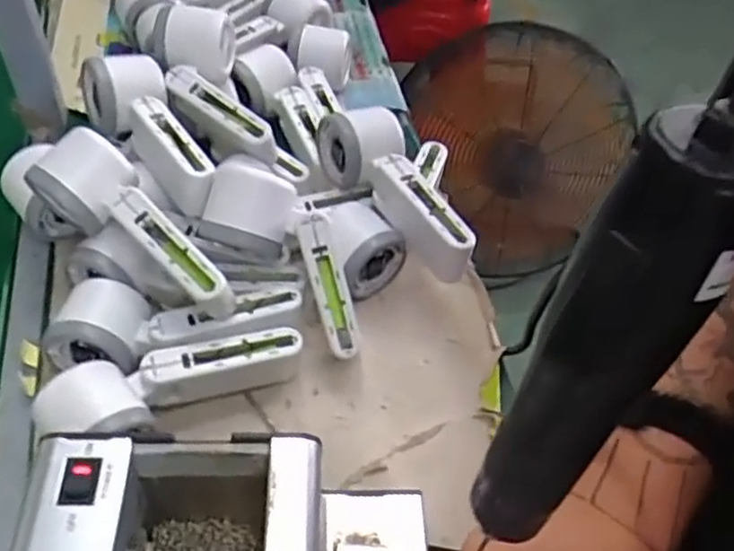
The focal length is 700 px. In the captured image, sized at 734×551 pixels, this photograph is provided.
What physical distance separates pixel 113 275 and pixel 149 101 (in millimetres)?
146

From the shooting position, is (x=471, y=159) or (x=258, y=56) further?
(x=471, y=159)

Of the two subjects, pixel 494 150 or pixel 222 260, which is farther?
pixel 494 150

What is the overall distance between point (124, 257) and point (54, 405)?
0.418ft

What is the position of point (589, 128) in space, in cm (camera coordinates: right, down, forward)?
(46.2, -30.4, 145.2)

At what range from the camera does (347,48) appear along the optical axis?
2.328ft

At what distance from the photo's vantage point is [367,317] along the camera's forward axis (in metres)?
0.55

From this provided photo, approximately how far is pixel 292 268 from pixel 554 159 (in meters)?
1.06

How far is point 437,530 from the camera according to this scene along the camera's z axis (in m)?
0.44

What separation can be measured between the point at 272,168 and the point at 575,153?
104.5cm

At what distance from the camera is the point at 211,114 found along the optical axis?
0.57 m

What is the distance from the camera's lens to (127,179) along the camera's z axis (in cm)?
49.0

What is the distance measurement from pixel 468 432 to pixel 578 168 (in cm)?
112.3

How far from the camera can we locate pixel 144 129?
54.1 cm

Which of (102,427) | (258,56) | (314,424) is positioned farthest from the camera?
(258,56)

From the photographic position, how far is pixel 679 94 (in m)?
2.38

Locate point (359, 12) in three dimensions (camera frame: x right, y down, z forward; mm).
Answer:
(-9, -313, 833)

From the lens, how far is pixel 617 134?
148.2 cm

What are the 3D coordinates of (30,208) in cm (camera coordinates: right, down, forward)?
(-25.4, -5.1, 52.9)

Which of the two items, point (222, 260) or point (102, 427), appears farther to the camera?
point (222, 260)

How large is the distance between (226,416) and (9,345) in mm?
174

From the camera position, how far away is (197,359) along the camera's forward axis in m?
0.46

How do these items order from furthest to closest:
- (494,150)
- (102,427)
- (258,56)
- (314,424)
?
(494,150) > (258,56) > (314,424) > (102,427)
